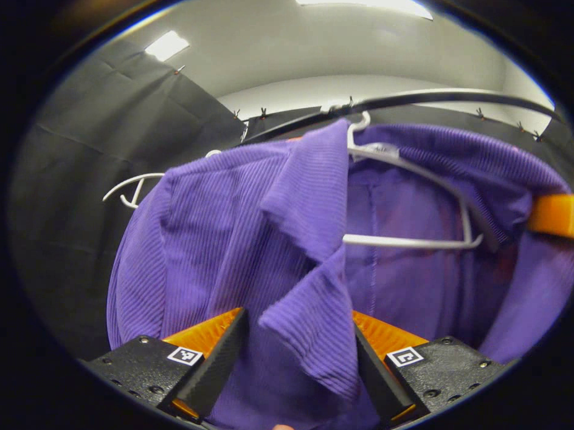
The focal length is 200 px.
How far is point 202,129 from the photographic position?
84.8 centimetres

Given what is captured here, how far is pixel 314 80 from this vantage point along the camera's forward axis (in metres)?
1.749

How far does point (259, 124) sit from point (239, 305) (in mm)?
1231

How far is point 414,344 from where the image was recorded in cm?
6.6

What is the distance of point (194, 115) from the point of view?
78.9 cm

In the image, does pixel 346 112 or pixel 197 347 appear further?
pixel 346 112

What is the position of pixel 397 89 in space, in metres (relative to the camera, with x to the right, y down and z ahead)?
(1.071, -1.435, 1.302)

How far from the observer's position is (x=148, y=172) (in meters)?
0.608

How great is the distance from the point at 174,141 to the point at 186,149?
0.078 meters

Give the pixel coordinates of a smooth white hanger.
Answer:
[413, 242]

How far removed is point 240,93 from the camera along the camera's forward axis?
2193 millimetres

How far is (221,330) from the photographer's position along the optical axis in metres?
0.101

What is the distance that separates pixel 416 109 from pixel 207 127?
1108mm

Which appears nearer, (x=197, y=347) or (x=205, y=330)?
(x=197, y=347)

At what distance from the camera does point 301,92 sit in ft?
5.740

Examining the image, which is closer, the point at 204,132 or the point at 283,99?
the point at 204,132

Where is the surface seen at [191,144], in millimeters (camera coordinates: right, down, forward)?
(-462, -384, 803)

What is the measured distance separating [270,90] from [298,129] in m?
2.364
